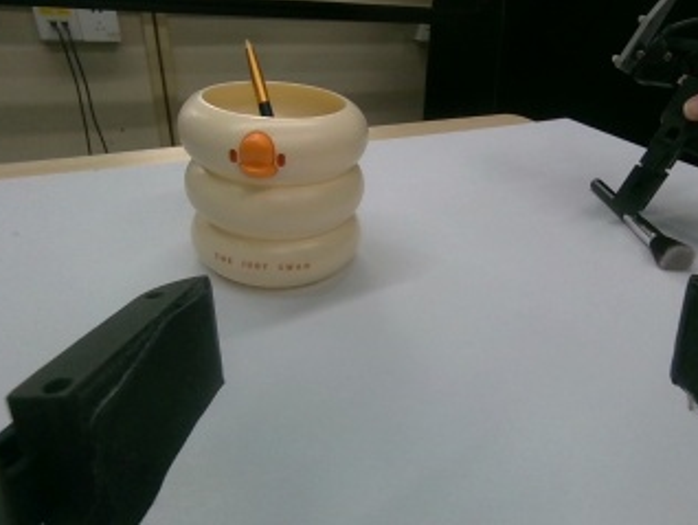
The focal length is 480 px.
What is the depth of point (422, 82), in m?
1.95
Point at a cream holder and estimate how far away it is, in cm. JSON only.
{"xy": [299, 146], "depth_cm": 23.2}
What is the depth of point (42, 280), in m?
0.27
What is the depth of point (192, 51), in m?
1.36
